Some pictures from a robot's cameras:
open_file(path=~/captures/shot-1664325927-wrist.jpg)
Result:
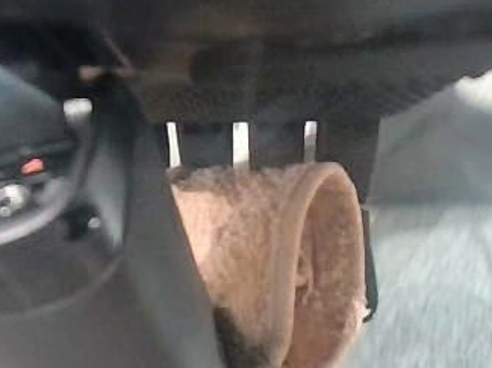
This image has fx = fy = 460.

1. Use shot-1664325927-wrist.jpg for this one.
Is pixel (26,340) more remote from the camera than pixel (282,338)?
no
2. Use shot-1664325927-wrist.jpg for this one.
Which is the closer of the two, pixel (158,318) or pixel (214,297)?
pixel (158,318)
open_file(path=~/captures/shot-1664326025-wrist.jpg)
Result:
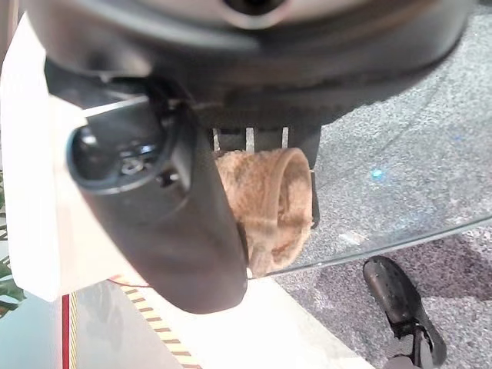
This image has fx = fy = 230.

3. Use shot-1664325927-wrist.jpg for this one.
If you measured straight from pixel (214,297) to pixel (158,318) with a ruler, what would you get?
2.3 cm
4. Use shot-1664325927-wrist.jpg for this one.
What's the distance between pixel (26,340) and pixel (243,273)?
4.0 cm
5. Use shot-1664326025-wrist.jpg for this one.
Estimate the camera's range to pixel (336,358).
52.5 cm
